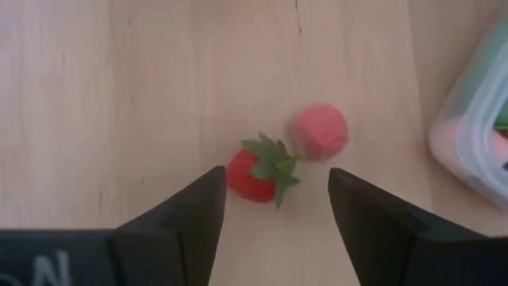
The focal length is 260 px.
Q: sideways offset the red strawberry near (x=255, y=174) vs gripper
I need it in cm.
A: 0.9 left
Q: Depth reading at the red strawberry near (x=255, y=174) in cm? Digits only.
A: 13.1
